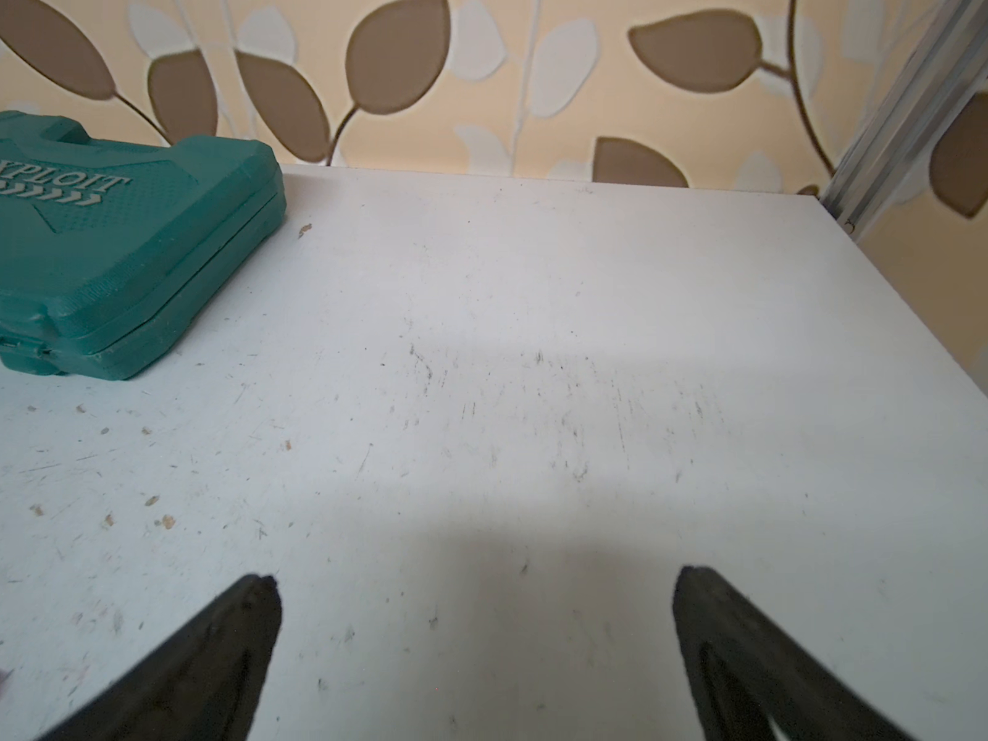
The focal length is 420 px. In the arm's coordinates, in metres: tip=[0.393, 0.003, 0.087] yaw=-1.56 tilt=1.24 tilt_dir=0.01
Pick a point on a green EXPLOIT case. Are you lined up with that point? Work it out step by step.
Green EXPLOIT case: pixel (60, 244)
Spot straight below the gripper: (467, 674)
Error right in the image ≈ -0.224 m
Error up in the image ≈ 0.166 m
Image right, in the arm's axes = (cos(yaw), sin(yaw)) = (cos(-1.56), sin(-1.56)) = (0.011, -1.000)
Image up, in the arm's axes = (-sin(yaw), cos(yaw)) = (1.000, 0.011)
Move = error right × image right + error up × image up = -0.224 × (0.011, -1.000) + 0.166 × (1.000, 0.011) = (0.164, 0.226) m
Goal = tip + move = (0.393, 0.003) + (0.164, 0.226) = (0.557, 0.229) m
Length of the move = √(0.164² + 0.226²) = 0.279 m
Lined up (within 0.02 m)? 0.279 ≥ 0.02, so no
